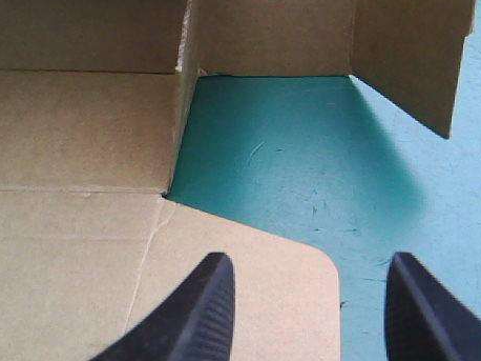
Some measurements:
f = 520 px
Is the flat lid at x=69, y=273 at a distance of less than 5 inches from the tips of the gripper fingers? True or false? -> false
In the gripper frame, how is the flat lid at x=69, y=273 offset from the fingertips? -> 4.6 inches left, then 3.0 inches down, then 4.7 inches forward
